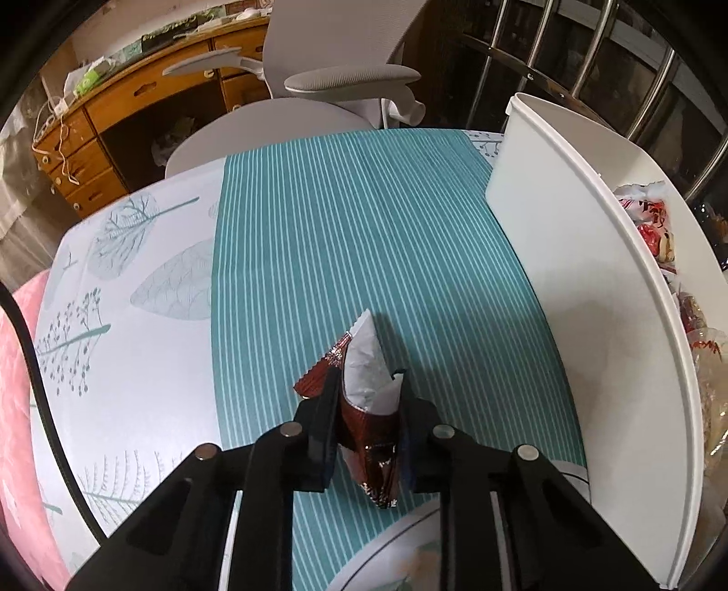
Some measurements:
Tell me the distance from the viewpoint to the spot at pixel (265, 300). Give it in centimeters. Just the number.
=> 14.7
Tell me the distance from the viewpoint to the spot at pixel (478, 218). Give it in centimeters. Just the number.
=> 18.0
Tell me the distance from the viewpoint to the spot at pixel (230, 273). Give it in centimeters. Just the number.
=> 15.3
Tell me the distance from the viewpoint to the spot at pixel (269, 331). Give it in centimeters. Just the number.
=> 14.0
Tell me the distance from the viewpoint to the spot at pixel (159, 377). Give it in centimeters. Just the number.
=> 12.5
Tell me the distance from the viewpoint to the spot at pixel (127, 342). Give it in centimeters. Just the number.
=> 13.1
